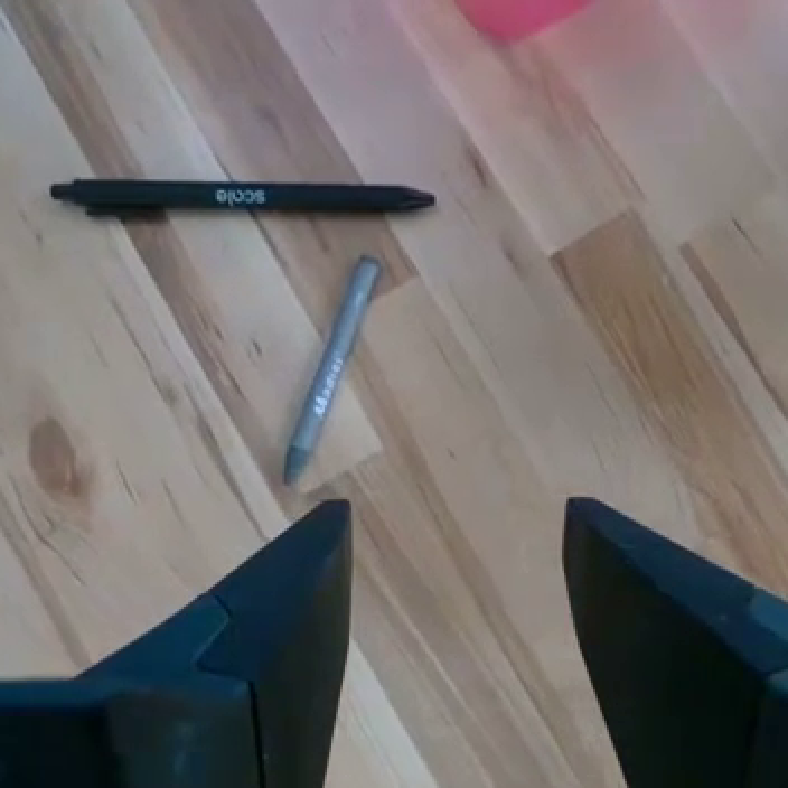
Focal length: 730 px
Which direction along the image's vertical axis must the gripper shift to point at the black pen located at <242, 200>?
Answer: Up.
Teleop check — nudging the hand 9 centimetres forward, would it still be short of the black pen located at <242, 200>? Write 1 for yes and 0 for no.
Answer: 1
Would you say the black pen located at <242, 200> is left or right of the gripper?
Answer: Left.
